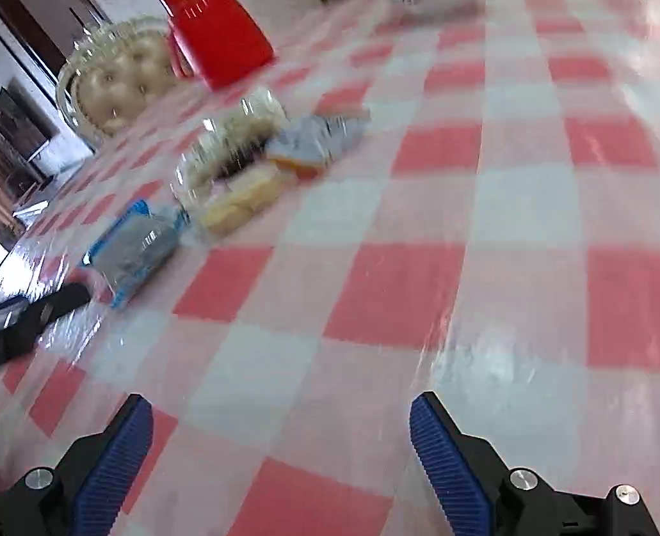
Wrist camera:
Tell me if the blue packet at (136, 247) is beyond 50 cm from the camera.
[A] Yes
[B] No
[B]
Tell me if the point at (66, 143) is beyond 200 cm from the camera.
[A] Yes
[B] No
[A]
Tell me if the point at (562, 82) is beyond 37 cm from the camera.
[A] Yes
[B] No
[B]
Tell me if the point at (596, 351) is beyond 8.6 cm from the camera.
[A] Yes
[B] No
[A]
